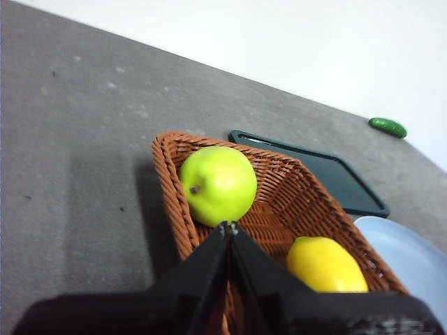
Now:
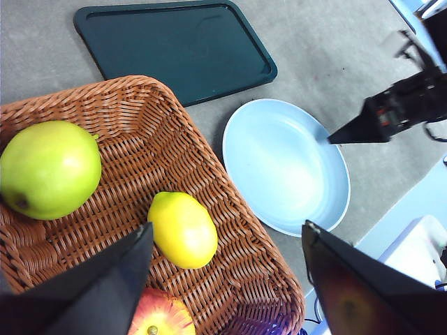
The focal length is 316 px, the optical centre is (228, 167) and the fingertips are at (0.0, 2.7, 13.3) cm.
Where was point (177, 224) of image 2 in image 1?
[326, 257]
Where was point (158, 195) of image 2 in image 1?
[301, 239]
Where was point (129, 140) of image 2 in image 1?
[264, 208]
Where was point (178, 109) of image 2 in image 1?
[317, 183]
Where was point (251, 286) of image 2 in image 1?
out of view
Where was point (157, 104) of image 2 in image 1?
[296, 179]
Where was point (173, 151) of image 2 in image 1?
[307, 220]
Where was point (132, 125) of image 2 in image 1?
[267, 197]
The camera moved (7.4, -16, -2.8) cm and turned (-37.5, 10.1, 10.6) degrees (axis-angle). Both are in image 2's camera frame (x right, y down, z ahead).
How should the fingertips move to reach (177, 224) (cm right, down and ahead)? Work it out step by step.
In image 1: (326, 257)
Lens distortion: small
Corrected for the turn = (326, 257) rotated by (37.5, -10.1, -10.6) degrees = (264, 28)
Parallax in y = 28 - 224 = -196 px
Pixels from centre = 28 - 167 = -139 px
Depth = (focal length * move down - pixels from centre * move ahead) / parallax = (316 * (-16) - (-139) * (-2.8)) / (-196) = (-5056 - 389.2) / (-196) = -5445.2 / (-196) = 27.8 cm
Right of the camera = (x - centre x) * depth / focal length = (177 - 228) * 27.8 / 316 = -4.5 cm
Down from the camera = (y - centre y) * depth / focal length = (224 - 167) * 27.8 / 316 = 5.0 cm
Offset = (right, down, depth) - fingertips = (-4.5, 5.0, 27.8) - (0.0, 2.7, 13.3) = (-4.5, 2.3, 14.5) cm
Between the fingers? no
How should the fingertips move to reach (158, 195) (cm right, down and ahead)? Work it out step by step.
In image 1: (301, 239)
Lens distortion: small
Corrected for the turn = (301, 239) rotated by (37.5, -10.1, -10.6) degrees = (238, 13)
Parallax in y = 13 - 195 = -182 px
Pixels from centre = 13 - 167 = -154 px
Depth = (focal length * move down - pixels from centre * move ahead) / parallax = (316 * (-16) - (-154) * (-2.8)) / (-182) = (-5056 - 431.2) / (-182) = -5487.2 / (-182) = 30.1 cm
Right of the camera = (x - centre x) * depth / focal length = (158 - 228) * 30.1 / 316 = -6.7 cm
Down from the camera = (y - centre y) * depth / focal length = (195 - 167) * 30.1 / 316 = 2.7 cm
Offset = (right, down, depth) - fingertips = (-6.7, 2.7, 30.1) - (0.0, 2.7, 13.3) = (-6.7, 0.0, 16.8) cm
Between the fingers? no
